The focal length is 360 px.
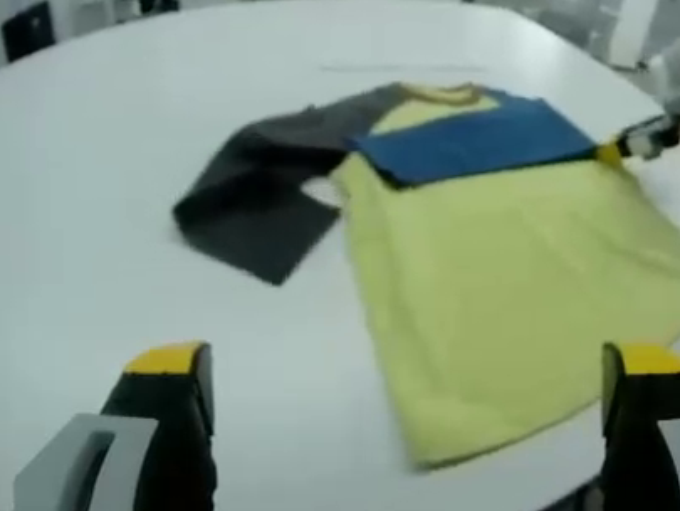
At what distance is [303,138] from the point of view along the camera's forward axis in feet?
1.089

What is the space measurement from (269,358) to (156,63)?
597mm

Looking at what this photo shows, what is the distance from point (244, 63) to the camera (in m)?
0.509

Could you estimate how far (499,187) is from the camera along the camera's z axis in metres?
0.314

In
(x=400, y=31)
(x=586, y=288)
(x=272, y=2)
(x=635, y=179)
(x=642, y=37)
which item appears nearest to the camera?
(x=586, y=288)

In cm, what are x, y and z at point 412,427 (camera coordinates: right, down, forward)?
(3.6, 10.0, 18.5)

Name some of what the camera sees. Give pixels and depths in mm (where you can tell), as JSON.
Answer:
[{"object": "yellow shirt", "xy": [517, 281], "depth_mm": 245}, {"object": "big white round table", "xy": [56, 239]}]

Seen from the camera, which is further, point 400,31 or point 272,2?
point 272,2

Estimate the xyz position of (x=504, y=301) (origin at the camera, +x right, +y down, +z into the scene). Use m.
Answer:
(0.116, 0.036, 0.235)

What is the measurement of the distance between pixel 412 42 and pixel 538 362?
617 mm

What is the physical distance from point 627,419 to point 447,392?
14.1 cm

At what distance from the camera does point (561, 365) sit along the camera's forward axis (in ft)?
0.654

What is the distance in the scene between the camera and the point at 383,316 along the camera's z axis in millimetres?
233

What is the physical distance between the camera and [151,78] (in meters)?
0.488

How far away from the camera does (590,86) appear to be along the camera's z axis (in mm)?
519

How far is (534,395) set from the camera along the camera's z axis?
189 mm

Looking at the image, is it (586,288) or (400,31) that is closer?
(586,288)

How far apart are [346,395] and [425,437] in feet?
0.169
